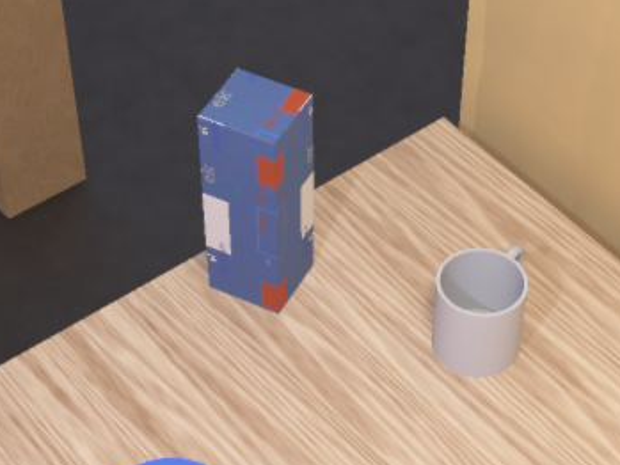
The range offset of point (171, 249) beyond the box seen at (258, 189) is 4.6 ft.
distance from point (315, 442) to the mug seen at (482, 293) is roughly 0.7 ft
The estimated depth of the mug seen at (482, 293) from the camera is 4.8 ft.
